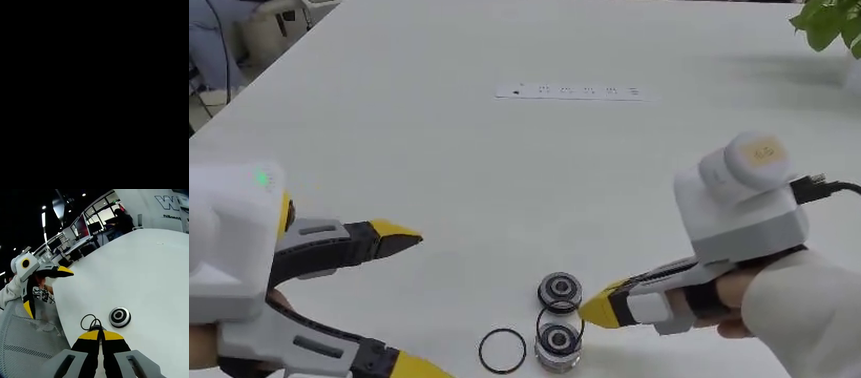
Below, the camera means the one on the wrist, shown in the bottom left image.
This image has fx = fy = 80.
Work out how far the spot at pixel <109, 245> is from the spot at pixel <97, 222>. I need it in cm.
Roughly 222.7 centimeters.

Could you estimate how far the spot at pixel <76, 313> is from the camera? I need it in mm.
Estimated at 227 millimeters.

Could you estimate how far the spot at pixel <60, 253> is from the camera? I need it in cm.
About 331.7 centimeters from the camera.

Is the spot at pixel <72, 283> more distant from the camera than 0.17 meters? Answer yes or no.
Yes

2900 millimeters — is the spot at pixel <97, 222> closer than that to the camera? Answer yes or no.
Yes

